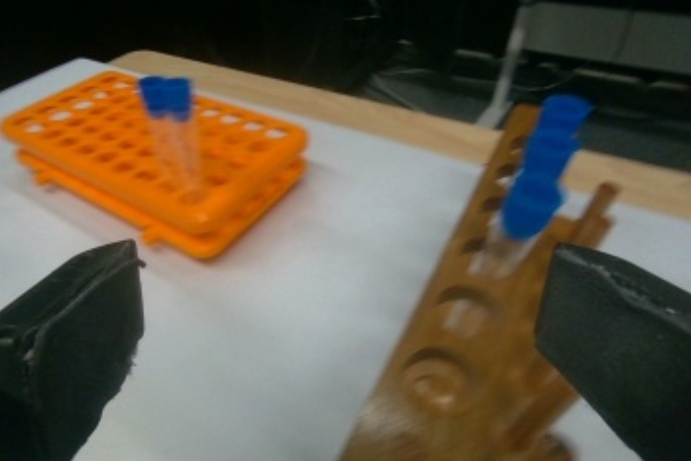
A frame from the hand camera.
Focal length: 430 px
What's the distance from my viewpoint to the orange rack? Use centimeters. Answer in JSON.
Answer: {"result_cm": 32.5}
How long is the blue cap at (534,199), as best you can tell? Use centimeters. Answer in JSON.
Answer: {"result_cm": 2.2}
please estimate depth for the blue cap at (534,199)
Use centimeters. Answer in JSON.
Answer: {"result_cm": 13.5}
